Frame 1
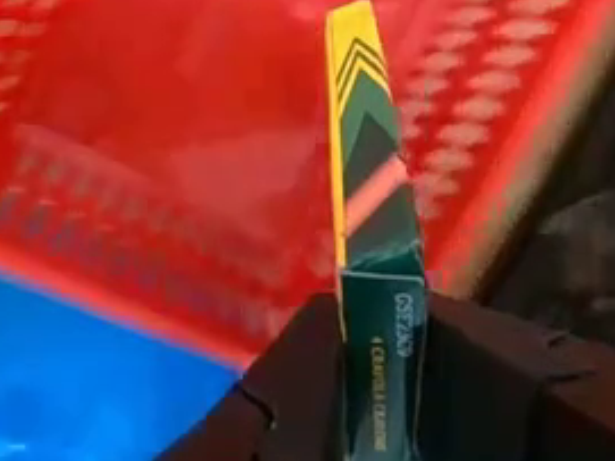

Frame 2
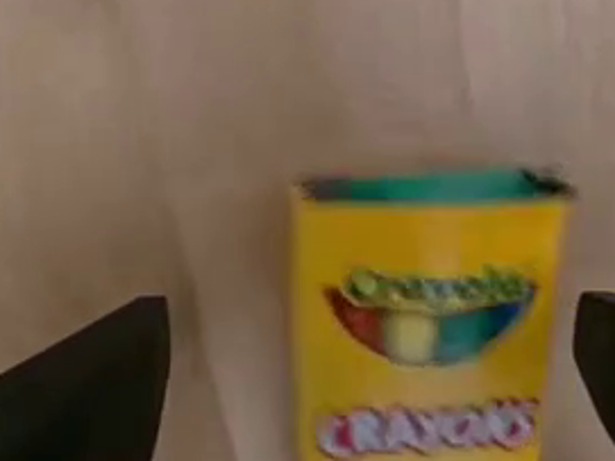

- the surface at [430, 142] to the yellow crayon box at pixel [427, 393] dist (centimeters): 4
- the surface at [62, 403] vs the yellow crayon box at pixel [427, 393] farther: yellow crayon box at pixel [427, 393]
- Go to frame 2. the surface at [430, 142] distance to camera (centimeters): 11
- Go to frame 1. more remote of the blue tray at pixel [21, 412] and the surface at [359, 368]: blue tray at pixel [21, 412]
